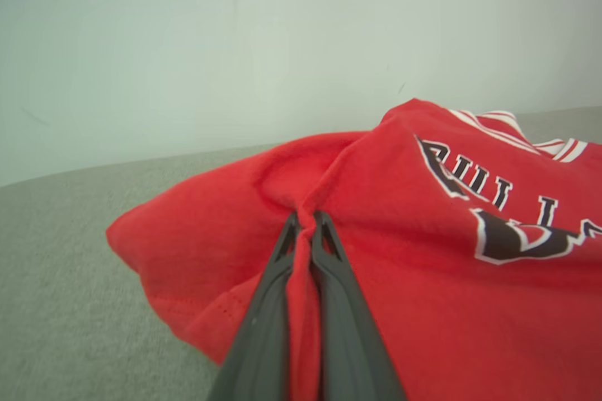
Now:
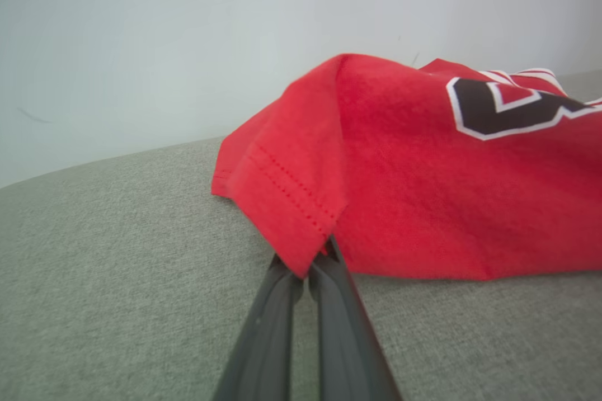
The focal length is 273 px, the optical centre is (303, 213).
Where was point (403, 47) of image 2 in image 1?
[389, 78]
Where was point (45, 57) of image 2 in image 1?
[54, 65]
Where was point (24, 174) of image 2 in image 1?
[23, 171]
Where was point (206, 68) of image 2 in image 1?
[206, 85]
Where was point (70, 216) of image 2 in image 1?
[75, 218]
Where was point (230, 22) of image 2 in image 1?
[231, 46]
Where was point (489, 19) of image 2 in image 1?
[468, 58]
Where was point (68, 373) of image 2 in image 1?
[76, 355]
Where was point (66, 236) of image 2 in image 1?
[72, 237]
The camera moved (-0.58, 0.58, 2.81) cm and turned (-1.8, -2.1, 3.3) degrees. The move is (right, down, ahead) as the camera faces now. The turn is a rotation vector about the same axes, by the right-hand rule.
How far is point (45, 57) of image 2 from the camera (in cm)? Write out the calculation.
Same point in image 1: (54, 65)
Lens distortion: too large to triangulate
Depth by eye ≈ 30.7 cm
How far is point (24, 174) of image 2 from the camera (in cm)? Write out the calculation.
Same point in image 1: (23, 171)
Lens distortion: too large to triangulate
Depth by eye ≈ 38.0 cm
